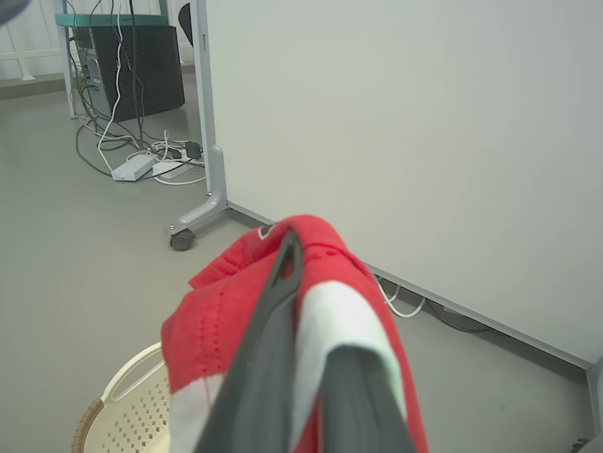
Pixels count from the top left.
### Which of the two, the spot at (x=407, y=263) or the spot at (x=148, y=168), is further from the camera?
spot at (x=148, y=168)

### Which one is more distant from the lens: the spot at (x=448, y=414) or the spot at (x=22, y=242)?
spot at (x=22, y=242)

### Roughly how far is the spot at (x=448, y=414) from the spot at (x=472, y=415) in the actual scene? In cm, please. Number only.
4.5

